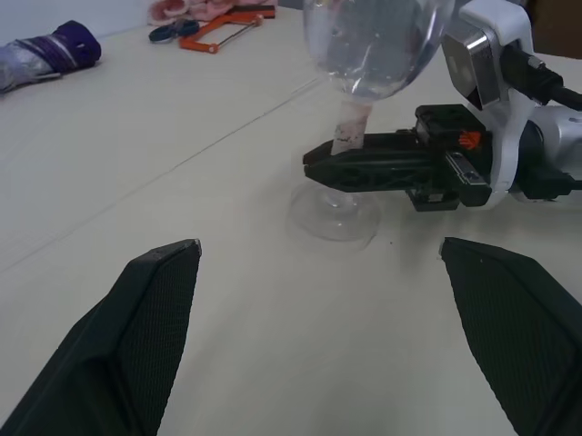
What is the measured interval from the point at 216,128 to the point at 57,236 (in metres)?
0.181

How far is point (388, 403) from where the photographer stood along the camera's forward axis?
170 mm

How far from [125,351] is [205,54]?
56.3cm

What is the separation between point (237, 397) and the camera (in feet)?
0.564

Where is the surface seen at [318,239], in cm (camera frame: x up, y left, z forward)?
(-1.4, -1.9, 25.3)

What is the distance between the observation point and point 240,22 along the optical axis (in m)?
0.669

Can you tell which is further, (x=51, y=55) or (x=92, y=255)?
(x=51, y=55)

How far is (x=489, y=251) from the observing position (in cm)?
8.6

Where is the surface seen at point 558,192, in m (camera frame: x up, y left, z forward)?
(0.016, -0.157, 0.210)

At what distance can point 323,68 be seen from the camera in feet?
0.589

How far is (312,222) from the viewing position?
265 mm

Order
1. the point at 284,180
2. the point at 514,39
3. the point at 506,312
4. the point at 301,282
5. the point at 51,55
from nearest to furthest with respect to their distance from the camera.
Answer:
the point at 506,312 < the point at 514,39 < the point at 301,282 < the point at 284,180 < the point at 51,55

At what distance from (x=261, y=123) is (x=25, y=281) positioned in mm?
249

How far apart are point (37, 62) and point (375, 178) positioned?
45.3 cm

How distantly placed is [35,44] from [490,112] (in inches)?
20.20

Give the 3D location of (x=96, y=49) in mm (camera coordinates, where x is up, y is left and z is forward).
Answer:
(233, 268, 488)

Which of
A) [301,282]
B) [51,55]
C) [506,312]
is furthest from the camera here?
[51,55]

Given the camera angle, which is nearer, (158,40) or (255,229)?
(255,229)

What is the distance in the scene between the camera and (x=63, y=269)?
23.0 centimetres

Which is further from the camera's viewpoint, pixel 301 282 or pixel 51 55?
pixel 51 55

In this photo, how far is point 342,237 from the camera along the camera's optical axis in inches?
10.01

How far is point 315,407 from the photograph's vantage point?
16.9 centimetres

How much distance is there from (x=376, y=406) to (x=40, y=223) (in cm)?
25.7
